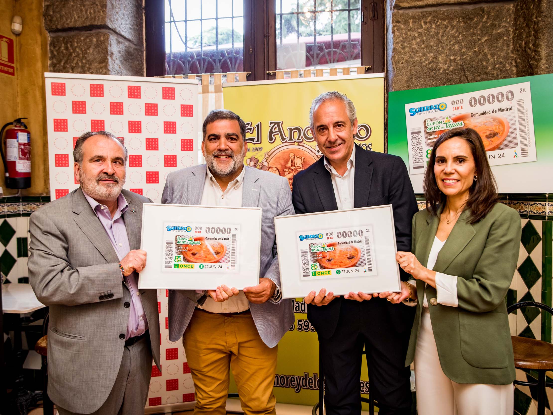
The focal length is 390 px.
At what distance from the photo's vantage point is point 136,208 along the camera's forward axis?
202 cm

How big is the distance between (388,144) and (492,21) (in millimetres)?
1277

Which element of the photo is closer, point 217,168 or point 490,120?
point 217,168

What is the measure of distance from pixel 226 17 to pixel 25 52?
6.48 feet

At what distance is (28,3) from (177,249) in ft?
10.9

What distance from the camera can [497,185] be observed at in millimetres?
2748

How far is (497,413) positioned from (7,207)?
4009mm

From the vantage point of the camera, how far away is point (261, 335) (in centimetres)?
206

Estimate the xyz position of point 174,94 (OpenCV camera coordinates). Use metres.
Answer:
(-0.82, -0.90, 3.06)

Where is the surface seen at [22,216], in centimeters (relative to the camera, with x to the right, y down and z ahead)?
(-245, 9, 363)

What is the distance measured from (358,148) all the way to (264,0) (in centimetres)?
247

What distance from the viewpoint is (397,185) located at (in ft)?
6.68

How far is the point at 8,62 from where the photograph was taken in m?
3.51

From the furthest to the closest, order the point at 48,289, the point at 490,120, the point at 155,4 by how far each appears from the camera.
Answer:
the point at 155,4 > the point at 490,120 > the point at 48,289

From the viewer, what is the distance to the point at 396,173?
2.05 meters

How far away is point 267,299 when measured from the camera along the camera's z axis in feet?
6.49

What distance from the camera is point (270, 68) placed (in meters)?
3.83

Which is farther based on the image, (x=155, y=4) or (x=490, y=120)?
(x=155, y=4)

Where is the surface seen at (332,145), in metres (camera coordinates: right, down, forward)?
(0.30, -0.33, 2.08)

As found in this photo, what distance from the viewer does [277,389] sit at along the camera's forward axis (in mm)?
3301

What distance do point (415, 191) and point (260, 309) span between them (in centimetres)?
171

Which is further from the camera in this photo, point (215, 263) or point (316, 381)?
point (316, 381)

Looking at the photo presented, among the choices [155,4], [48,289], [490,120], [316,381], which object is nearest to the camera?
[48,289]
